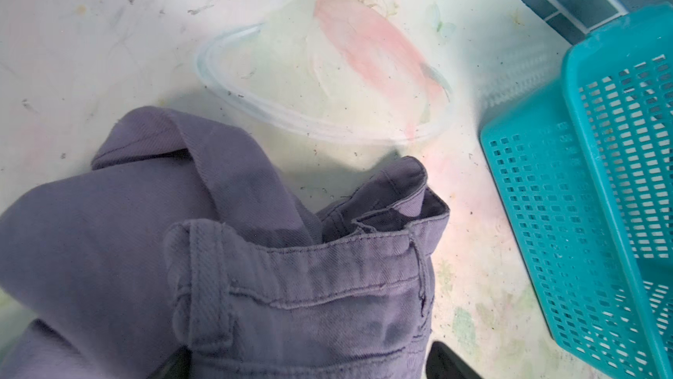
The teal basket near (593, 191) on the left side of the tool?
No.
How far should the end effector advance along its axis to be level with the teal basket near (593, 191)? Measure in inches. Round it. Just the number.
6
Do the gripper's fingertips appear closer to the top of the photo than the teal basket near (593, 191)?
No.
